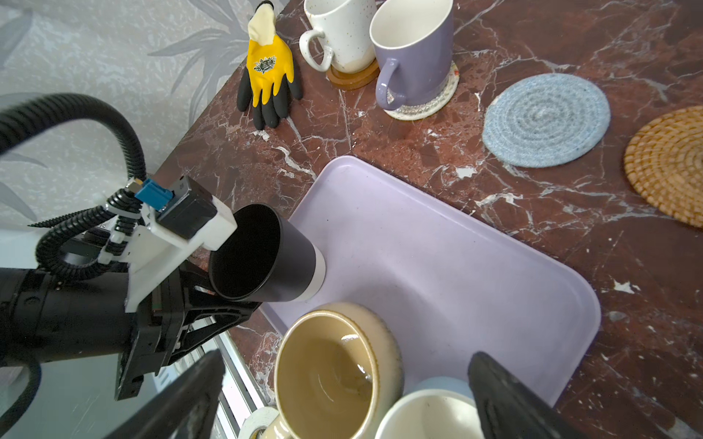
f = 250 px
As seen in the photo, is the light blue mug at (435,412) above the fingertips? No.
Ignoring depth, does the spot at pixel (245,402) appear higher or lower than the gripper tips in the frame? Lower.
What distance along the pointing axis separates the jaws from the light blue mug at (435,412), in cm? 6.0 centimetres.
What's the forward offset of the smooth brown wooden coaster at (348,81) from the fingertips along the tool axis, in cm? 37.6 centimetres.
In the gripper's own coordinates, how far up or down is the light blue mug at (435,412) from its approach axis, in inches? 5.9 inches down.
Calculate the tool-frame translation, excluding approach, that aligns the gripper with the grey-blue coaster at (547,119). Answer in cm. 21.7 centimetres right, then 6.0 centimetres up.
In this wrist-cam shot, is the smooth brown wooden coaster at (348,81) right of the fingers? Yes.
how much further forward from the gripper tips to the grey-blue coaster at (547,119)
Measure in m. 0.210 metres.
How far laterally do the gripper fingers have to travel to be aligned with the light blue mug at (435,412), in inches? 3.3 inches right.
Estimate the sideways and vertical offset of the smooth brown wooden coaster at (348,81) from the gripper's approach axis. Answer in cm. 1.4 centimetres right, then 9.6 centimetres up.
